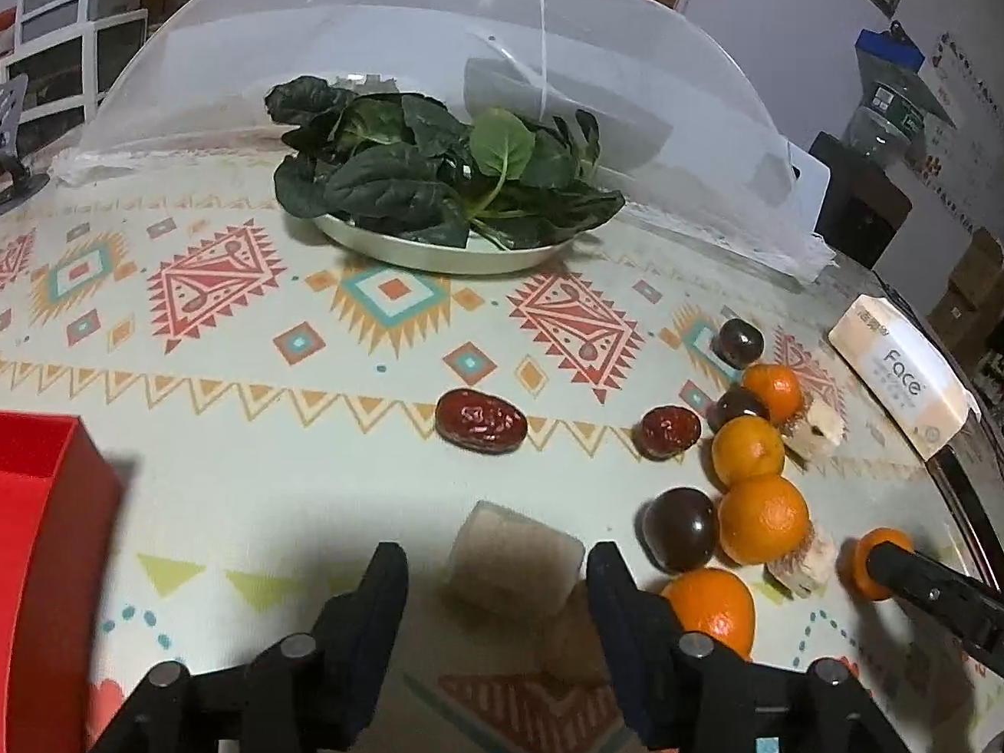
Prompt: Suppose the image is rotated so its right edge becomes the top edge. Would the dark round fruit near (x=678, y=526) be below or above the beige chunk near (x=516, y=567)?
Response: above

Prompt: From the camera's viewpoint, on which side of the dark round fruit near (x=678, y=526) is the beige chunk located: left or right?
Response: left

